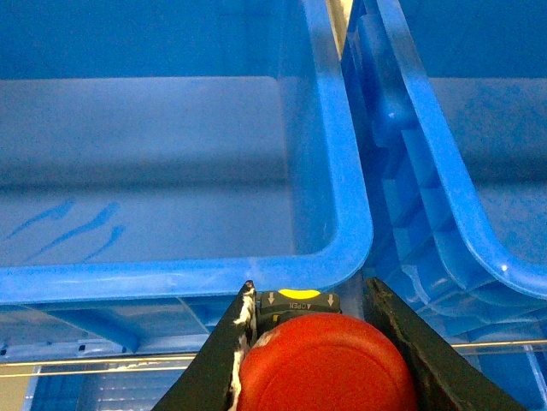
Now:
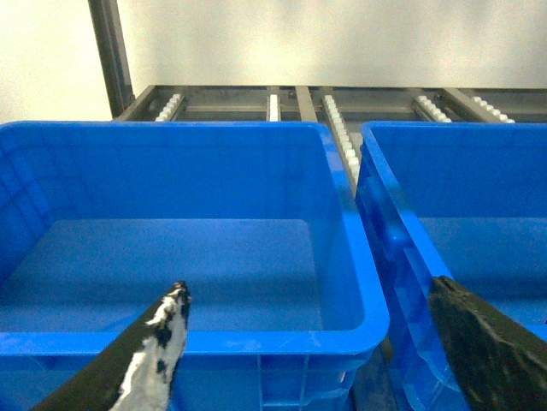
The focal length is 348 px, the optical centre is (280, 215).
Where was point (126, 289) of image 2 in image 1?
[47, 174]
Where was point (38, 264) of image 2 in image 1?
out of view
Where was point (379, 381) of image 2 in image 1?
[351, 286]
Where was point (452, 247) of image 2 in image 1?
[459, 117]
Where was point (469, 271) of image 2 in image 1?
[475, 148]
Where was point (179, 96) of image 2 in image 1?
out of view
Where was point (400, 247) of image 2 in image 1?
[397, 129]
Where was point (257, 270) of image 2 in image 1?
[213, 147]
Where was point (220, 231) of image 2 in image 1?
[165, 95]
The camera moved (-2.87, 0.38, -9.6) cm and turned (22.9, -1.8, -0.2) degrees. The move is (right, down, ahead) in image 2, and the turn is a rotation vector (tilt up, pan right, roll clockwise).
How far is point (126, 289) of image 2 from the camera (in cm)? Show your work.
In image 1: (47, 174)
Lens distortion: small
With the camera's turn undone = (47, 174) rotated by (-22.9, 1.8, 0.2) degrees = (55, 315)
Shift in x = 55 - 126 = -71 px
Pixels from centre = 55 - 280 = -225 px
Depth = (focal length × move right - pixels from centre × move ahead) / shift = (348 × (-2.87) - (-225) × (-9.6)) / (-71) = (-998.76 - 2160) / (-71) = -3158.76 / (-71) = 44.5 cm
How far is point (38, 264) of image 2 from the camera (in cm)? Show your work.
In image 1: out of view, so can't triangulate
Depth by eye ≈ 47.1 cm
